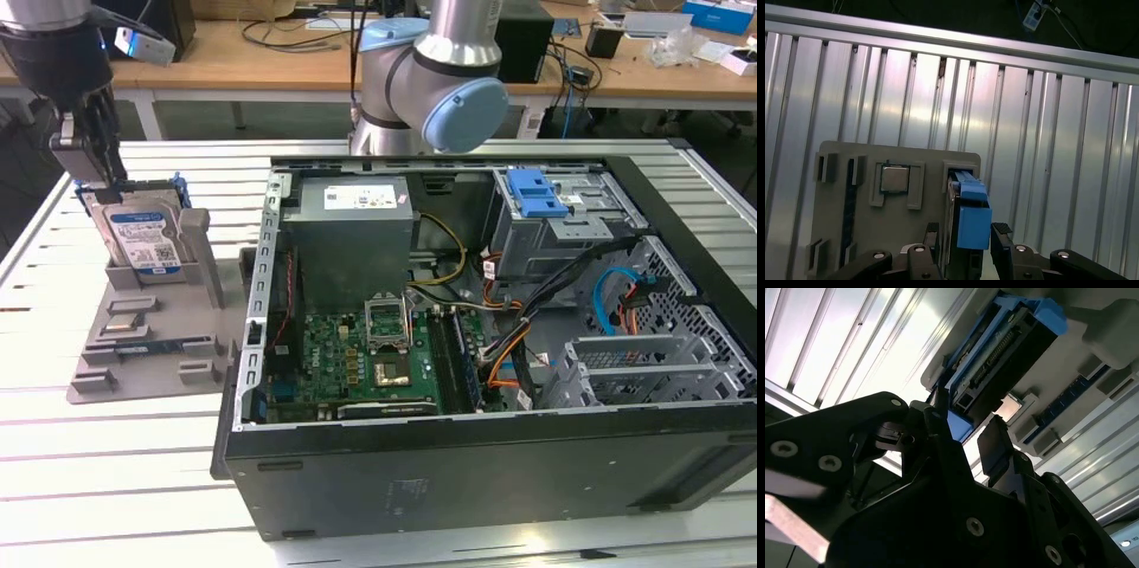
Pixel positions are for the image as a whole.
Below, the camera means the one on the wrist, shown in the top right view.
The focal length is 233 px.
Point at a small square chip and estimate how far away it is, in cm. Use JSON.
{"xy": [895, 178], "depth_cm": 28.6}
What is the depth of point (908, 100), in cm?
31.1
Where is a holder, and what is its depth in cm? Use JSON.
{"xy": [840, 233], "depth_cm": 26.6}
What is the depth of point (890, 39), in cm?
30.9
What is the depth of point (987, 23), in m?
1.156
